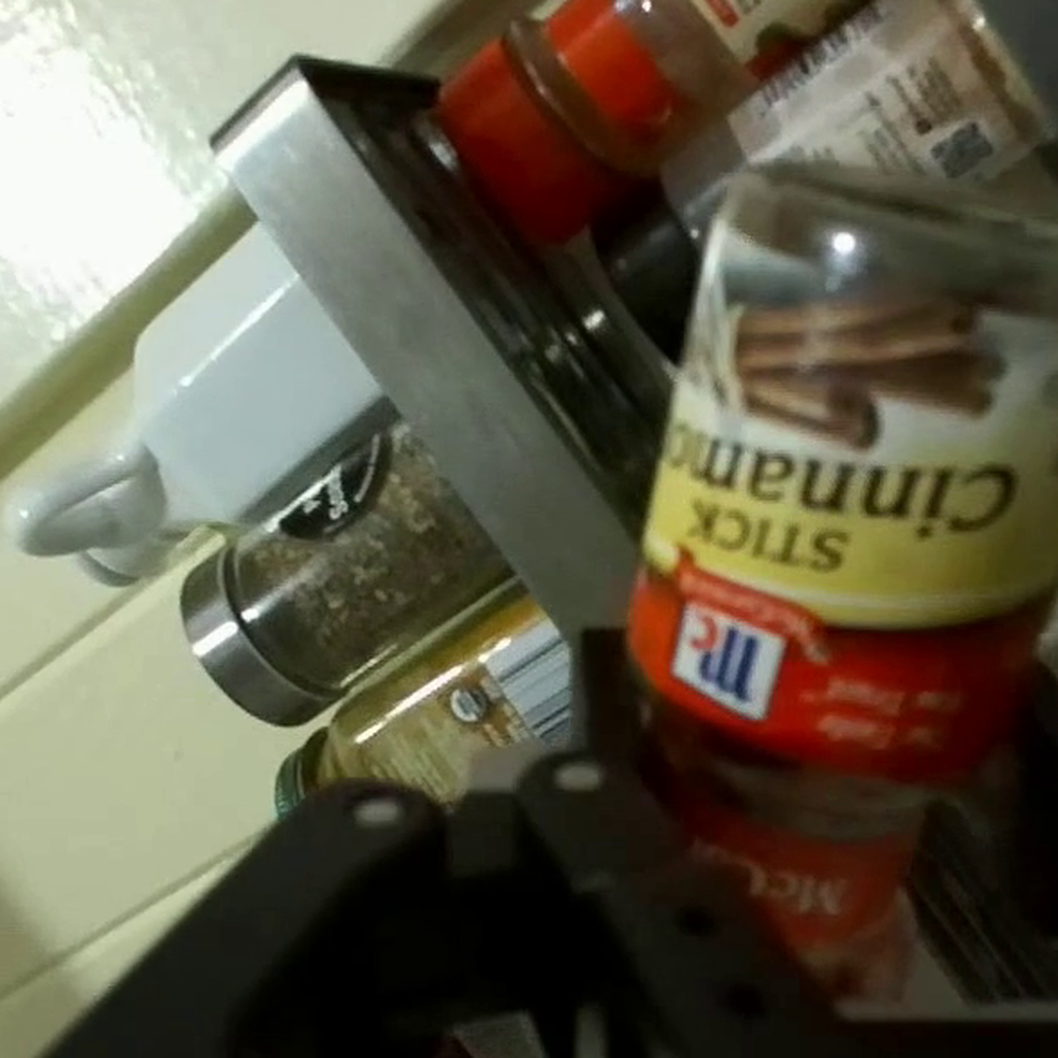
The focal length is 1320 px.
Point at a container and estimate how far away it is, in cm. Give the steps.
Location: (351, 576)
Edges: (283, 513), (387, 661)
Span in the image = √((387 - 283)² + (661 - 513)²) = 181 px
Real span ≈ 3.9 cm
Distance = focal length × real span / span in the image = 1320 × 3.9 / 181 = 28.4 cm
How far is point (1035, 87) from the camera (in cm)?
21.4
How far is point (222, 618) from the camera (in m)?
0.287
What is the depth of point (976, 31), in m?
0.243
